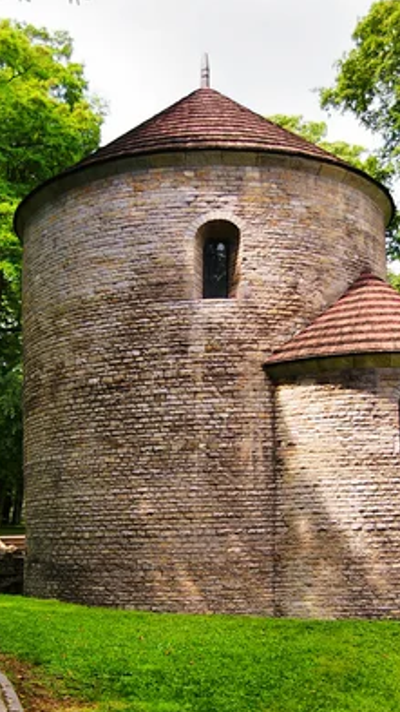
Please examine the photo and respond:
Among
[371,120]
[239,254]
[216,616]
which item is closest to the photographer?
[216,616]

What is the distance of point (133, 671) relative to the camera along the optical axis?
861cm

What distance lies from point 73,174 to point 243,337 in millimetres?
4679

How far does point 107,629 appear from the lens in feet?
36.6

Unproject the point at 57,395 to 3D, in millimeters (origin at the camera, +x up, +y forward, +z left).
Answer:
(-773, 16219, 2764)

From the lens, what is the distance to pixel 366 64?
2641 centimetres

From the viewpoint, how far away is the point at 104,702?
24.7 feet

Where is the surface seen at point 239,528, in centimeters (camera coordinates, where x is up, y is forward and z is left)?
(-293, 1418, -68)

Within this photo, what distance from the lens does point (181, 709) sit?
7.36 metres

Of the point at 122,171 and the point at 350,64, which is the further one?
the point at 350,64

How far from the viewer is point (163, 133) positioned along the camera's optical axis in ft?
53.1

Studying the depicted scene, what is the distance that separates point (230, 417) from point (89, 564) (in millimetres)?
3718

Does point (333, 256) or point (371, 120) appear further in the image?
point (371, 120)

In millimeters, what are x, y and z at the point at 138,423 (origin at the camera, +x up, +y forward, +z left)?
(-1192, 14873, 1093)

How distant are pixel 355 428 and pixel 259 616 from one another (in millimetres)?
3524

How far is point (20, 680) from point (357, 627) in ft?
18.0

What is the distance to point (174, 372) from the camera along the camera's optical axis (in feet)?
48.8

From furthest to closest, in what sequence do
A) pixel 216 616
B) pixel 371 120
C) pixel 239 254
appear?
pixel 371 120
pixel 239 254
pixel 216 616

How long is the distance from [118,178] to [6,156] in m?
13.5

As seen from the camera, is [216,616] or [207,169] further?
[207,169]

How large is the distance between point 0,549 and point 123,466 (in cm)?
642

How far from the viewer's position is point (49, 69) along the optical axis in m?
30.4

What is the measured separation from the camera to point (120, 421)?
49.3 ft
